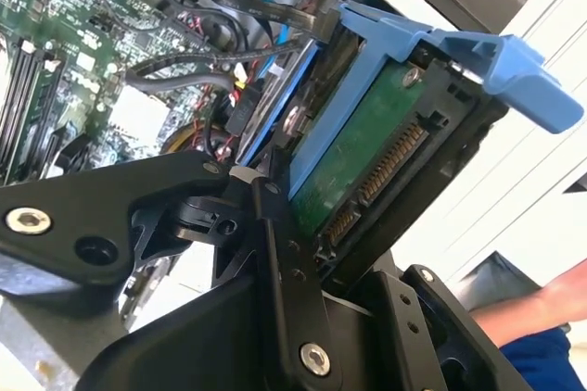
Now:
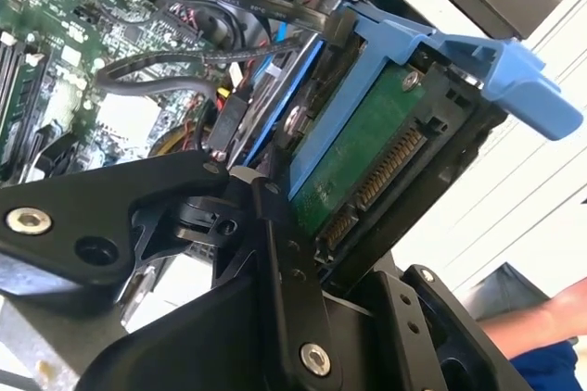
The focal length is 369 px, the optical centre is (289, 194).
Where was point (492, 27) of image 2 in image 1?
[468, 27]
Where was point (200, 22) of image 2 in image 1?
[206, 29]
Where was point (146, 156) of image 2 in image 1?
[155, 154]
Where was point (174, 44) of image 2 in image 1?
[182, 48]
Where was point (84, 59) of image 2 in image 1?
[98, 65]
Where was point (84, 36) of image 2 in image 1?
[98, 43]
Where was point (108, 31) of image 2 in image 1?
[120, 38]
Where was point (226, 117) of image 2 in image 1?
[243, 105]
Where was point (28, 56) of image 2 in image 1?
[47, 62]
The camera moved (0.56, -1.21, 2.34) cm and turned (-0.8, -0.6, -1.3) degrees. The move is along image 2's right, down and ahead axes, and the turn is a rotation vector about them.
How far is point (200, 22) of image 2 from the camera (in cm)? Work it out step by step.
Same point in image 1: (206, 29)
Lens distortion: small
Without the rotation = (206, 29) rotated by (0.8, 0.6, 1.3) degrees = (213, 21)
Parallax in x = 213 − 200 = 13 px
Pixels from centre = 213 − 289 = -76 px
Depth = (focal length × move right − pixels from centre × move ahead) / parallax = (369 × 0.56 − (-76) × 2.34) / 13 = (206.64 − (-177.84)) / 13 = 384.48 / 13 = 29.6 cm
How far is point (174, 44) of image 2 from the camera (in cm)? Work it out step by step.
Same point in image 1: (182, 48)
Lens distortion: small
Without the rotation = (182, 48) rotated by (0.8, 0.6, 1.3) degrees = (189, 40)
Parallax in x = 189 − 174 = 15 px
Pixels from centre = 189 − 289 = -100 px
Depth = (focal length × move right − pixels from centre × move ahead) / parallax = (369 × 0.56 − (-100) × 2.34) / 15 = (206.64 − (-234)) / 15 = 440.64 / 15 = 29.4 cm
